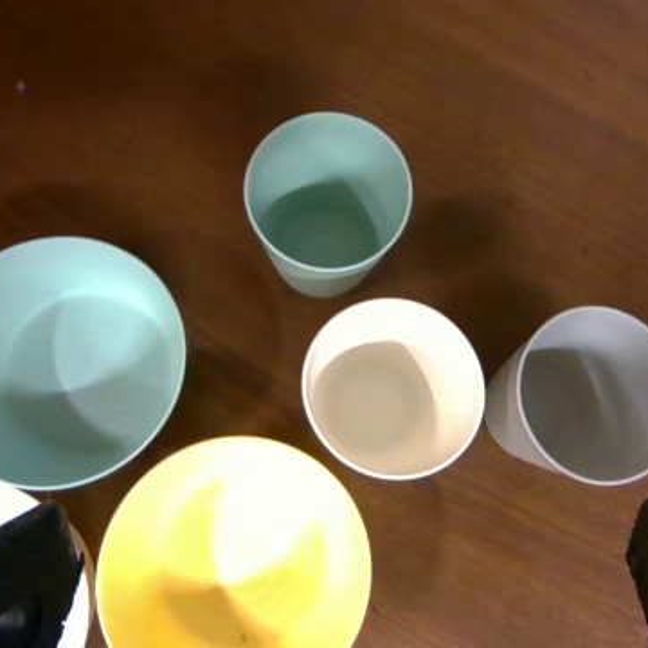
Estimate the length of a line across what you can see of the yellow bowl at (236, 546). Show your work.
True size ≈ 11.7 cm
Edges: (103, 542), (368, 542)
Size in pixels = 368 − 103 = 265 px
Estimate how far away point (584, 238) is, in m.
0.365
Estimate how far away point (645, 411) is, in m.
0.276
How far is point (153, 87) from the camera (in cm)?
36.4
